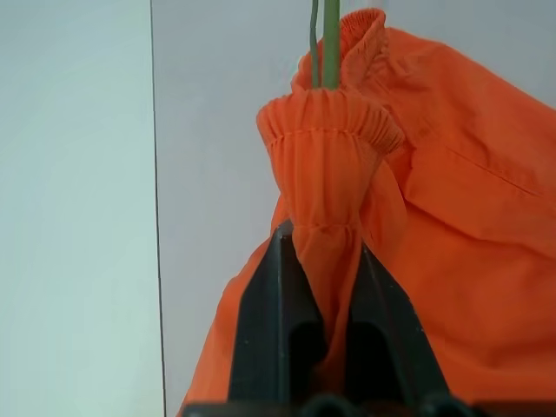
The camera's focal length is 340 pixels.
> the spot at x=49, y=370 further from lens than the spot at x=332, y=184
yes
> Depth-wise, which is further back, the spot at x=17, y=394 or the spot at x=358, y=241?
the spot at x=17, y=394
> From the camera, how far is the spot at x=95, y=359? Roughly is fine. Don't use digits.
thirty-two centimetres
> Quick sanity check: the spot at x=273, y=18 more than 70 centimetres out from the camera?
no
